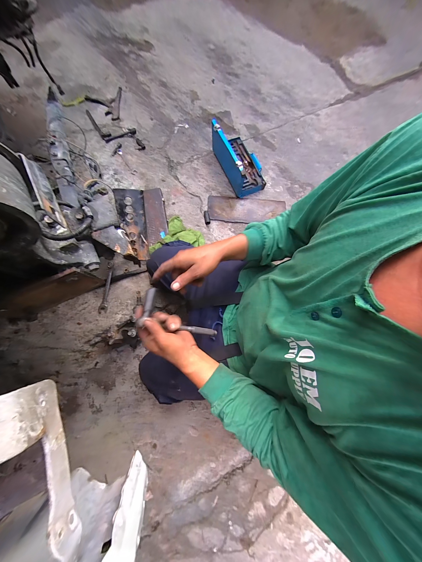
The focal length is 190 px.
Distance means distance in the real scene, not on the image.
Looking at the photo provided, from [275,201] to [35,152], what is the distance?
130.9 centimetres

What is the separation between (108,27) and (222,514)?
294.9cm

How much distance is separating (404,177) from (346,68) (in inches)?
81.87

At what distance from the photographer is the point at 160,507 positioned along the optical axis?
67.4cm

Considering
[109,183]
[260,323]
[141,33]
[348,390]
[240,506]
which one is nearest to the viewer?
[348,390]

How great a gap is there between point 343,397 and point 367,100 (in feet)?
6.22

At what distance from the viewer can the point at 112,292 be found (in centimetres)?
79.6

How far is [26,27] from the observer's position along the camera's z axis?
0.64 meters

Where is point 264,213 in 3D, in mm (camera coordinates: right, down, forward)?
(270, -341, 951)

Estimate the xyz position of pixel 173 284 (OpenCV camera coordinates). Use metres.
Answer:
(-0.075, 0.006, 0.376)

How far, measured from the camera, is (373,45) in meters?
1.49

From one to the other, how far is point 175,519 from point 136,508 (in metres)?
0.60

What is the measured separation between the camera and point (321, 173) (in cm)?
107.5

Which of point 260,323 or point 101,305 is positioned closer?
point 260,323

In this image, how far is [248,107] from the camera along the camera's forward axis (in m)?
1.21

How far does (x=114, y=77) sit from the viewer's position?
4.002ft

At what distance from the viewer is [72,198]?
52.9 cm

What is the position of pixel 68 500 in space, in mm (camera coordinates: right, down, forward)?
(-172, 265, 226)

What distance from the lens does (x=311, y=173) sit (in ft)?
3.48

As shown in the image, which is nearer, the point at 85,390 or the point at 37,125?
the point at 85,390

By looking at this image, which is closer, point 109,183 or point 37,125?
point 109,183

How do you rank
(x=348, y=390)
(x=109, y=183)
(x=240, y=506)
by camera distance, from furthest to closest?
(x=109, y=183)
(x=240, y=506)
(x=348, y=390)

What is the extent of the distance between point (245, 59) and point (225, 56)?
0.18 m
